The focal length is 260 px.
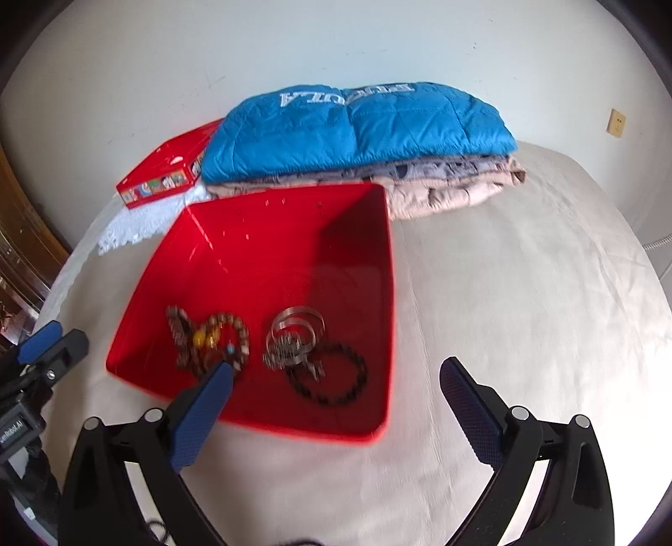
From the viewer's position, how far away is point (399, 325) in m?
0.23

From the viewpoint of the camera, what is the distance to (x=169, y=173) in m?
0.37

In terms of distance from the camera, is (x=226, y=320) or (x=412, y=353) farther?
(x=226, y=320)

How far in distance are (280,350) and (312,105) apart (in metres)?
0.34

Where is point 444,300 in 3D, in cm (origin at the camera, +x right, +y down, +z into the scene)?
(10.5, 1.3, 23.3)

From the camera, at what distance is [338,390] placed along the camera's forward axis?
19.8 cm

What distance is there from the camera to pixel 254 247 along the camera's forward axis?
0.31 m

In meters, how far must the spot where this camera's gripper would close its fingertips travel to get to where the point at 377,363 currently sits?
0.09

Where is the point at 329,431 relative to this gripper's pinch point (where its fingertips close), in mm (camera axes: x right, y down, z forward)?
(-6, 77, 50)

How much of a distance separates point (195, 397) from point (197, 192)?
0.40 meters

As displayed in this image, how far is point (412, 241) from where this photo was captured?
0.28 m

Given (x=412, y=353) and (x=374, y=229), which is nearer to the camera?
(x=412, y=353)

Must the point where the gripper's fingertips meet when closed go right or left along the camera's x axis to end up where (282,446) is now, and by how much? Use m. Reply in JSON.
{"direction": "left", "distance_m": 0.043}

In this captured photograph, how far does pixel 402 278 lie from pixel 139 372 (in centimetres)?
29.6

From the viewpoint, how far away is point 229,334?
23.8 cm

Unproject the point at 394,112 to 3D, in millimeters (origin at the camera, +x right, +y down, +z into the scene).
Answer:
(76, -225, 273)

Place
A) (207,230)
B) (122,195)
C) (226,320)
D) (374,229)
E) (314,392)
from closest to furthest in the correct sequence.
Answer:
1. (314,392)
2. (226,320)
3. (374,229)
4. (207,230)
5. (122,195)

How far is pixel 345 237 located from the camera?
11.68 inches

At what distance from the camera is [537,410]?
0.504 feet

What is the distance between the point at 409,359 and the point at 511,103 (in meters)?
0.64

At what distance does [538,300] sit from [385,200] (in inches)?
7.70

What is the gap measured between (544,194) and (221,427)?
0.56 metres

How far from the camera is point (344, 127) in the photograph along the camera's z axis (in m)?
0.29

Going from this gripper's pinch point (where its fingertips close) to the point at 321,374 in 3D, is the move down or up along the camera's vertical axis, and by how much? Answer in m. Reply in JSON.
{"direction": "down", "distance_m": 0.037}

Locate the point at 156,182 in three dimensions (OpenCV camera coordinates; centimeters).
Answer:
(-34.9, -20.3, 38.4)

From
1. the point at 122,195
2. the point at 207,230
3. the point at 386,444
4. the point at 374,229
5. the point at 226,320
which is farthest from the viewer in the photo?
the point at 122,195

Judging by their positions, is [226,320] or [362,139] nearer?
[226,320]
